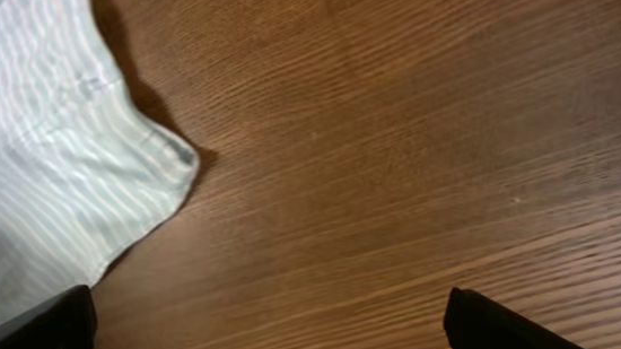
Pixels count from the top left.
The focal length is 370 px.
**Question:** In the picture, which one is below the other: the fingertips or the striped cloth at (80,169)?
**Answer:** the fingertips

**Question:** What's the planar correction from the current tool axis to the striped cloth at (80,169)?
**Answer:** left 14.5 cm, down 3.8 cm

